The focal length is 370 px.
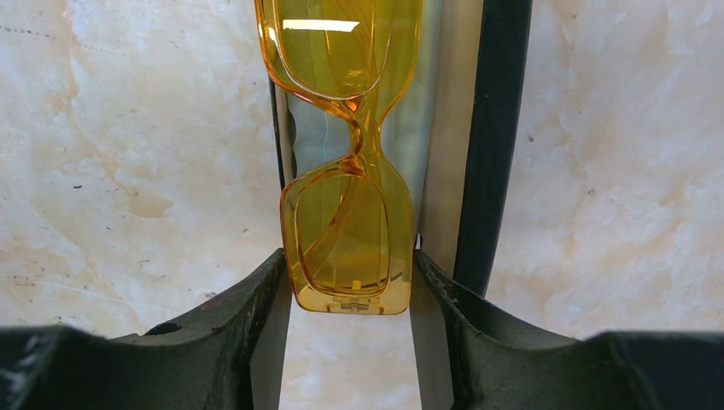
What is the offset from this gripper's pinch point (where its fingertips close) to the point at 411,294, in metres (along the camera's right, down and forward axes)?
(0.022, 0.011, -0.015)

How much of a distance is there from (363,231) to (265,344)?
4.9 cm

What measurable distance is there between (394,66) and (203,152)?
100 mm

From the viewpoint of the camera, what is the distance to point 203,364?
2.21 inches

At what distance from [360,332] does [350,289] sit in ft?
0.312

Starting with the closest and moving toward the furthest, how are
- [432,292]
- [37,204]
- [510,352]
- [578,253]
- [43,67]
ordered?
[510,352]
[432,292]
[43,67]
[37,204]
[578,253]

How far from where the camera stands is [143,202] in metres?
0.173

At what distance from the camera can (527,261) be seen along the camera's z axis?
20.3cm

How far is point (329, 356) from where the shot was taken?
0.221m

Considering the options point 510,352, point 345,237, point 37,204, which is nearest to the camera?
point 510,352

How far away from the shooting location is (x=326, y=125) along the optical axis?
12.0 centimetres

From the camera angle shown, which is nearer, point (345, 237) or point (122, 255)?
point (345, 237)

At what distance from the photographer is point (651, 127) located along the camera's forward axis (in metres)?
0.177

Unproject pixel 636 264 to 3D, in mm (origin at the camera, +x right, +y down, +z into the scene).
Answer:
(158, 33, 210)

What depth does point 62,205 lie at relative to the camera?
171 millimetres

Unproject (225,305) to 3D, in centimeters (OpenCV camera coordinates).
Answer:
(-3.3, 2.4, 8.9)

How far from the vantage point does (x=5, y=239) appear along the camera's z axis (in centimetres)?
17.6

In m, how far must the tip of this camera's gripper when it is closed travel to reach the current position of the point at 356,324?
0.079

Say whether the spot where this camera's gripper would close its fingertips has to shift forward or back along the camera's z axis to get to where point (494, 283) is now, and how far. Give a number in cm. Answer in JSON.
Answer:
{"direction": "forward", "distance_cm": 5.9}

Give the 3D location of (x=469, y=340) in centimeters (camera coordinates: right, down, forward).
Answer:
(2.0, 2.5, 6.9)

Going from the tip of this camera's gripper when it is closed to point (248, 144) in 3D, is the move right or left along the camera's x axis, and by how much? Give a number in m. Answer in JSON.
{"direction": "left", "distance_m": 0.048}

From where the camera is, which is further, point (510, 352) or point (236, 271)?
point (236, 271)

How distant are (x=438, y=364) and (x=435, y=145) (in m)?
0.084

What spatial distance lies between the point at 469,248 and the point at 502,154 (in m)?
0.035

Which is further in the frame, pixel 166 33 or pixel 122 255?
pixel 122 255

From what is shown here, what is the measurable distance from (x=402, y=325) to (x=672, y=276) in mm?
162

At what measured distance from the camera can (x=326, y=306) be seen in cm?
13.4
